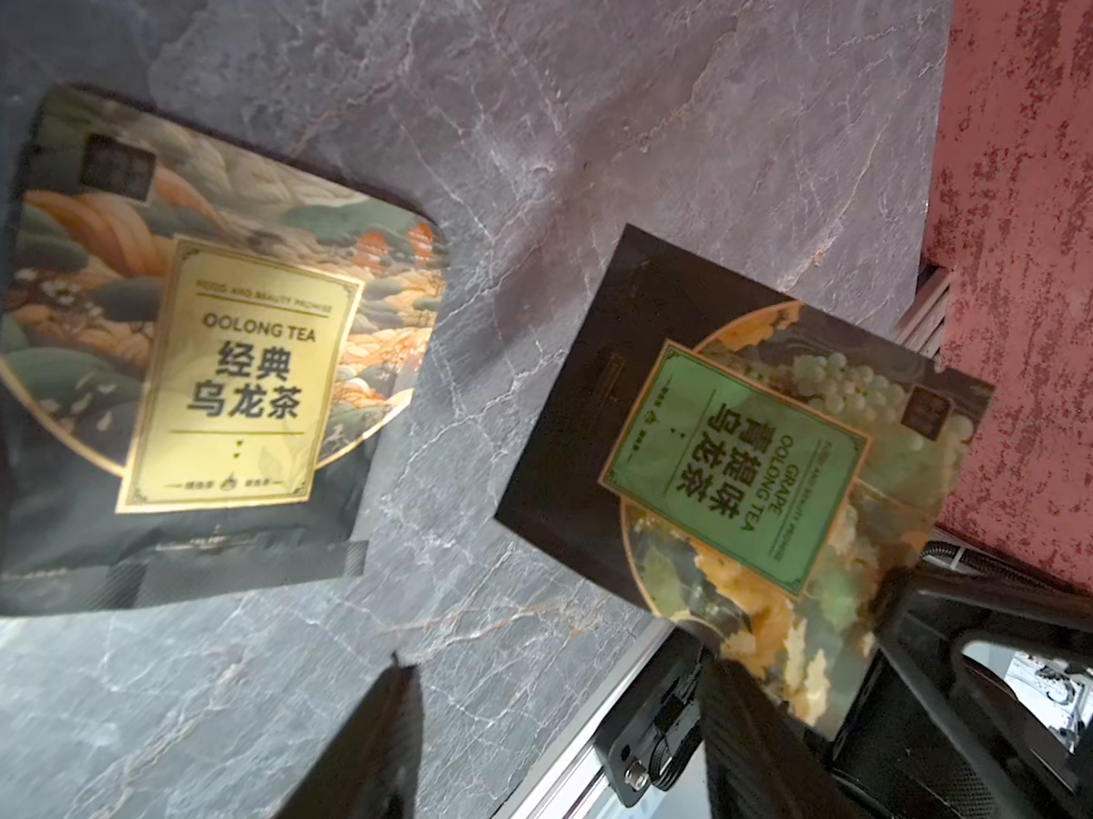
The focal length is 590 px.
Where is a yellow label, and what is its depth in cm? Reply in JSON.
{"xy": [200, 381], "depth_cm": 11.7}
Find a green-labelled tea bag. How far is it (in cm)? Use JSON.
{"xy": [739, 454], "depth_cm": 13.2}
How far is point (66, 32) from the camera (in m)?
0.094
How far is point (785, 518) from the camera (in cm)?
12.8
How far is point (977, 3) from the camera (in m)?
0.370
